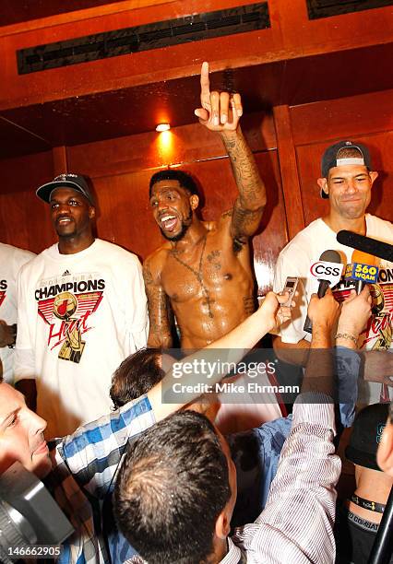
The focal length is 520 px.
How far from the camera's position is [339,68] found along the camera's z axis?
2.88 m

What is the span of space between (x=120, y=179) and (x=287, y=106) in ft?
3.87

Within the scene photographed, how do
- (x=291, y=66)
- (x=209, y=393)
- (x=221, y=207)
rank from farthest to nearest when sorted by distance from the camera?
(x=221, y=207) → (x=291, y=66) → (x=209, y=393)

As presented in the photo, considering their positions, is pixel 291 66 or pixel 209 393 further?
pixel 291 66

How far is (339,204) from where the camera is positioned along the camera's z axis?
255cm

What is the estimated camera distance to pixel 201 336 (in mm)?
2793

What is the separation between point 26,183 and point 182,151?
1123mm

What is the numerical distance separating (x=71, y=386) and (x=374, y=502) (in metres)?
1.62

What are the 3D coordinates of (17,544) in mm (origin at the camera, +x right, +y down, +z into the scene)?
(-226, 333, 665)

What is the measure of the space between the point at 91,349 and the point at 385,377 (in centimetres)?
140

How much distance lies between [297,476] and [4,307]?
2.39 m

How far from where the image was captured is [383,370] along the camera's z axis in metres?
2.16

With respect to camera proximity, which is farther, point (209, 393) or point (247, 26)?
point (247, 26)

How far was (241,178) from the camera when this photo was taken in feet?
7.91

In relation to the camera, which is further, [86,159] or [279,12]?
[86,159]

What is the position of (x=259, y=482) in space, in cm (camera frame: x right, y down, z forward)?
(18, 58, 151)

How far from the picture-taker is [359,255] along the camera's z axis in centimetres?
231

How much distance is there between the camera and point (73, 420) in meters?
2.63

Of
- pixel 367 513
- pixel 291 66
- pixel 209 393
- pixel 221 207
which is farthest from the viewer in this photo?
pixel 221 207

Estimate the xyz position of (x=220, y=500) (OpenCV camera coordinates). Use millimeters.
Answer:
(43, 398, 954)

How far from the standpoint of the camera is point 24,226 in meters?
3.64

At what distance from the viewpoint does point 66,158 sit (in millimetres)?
3561

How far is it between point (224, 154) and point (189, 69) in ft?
2.39
